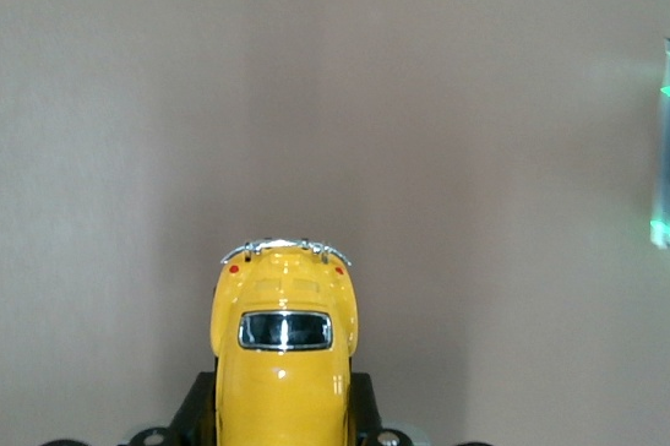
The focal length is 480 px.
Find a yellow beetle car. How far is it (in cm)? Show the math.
Pixel: (286, 309)
Opposite edges: (217, 374), (349, 374)
Apparent size = 349 − 217 = 132 px
Physical size ≈ 3.9 cm
Distance from the camera = focal length × physical size / apparent size = 480 × 3.9 / 132 = 14.2 cm
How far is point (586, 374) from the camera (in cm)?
40.3
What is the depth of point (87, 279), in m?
0.28
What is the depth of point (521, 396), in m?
0.38
